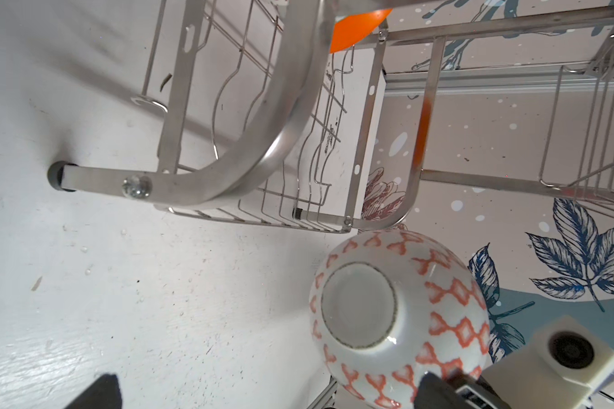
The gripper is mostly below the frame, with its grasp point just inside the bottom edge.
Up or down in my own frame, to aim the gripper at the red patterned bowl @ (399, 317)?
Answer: To aim directly at the red patterned bowl @ (399, 317), the end effector must shift, in its own frame, down.
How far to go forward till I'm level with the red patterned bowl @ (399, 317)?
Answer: The red patterned bowl @ (399, 317) is 6.1 cm ahead.
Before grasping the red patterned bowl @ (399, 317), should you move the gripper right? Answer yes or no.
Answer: Yes
